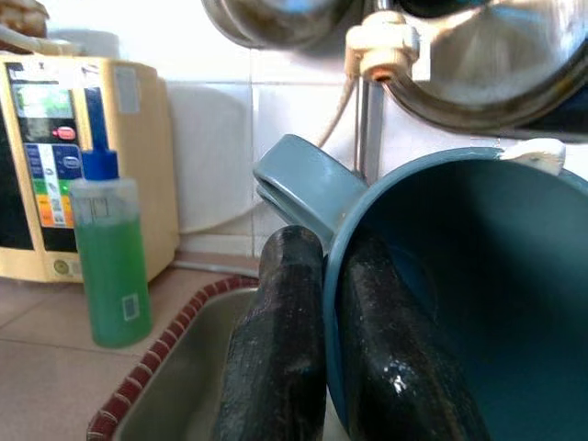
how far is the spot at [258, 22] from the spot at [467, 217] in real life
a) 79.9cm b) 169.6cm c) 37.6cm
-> c
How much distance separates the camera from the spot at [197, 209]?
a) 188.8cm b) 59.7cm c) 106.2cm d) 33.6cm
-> b
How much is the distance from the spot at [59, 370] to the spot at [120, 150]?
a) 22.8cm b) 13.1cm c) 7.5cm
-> a
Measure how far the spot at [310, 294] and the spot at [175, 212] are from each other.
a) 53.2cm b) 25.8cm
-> a
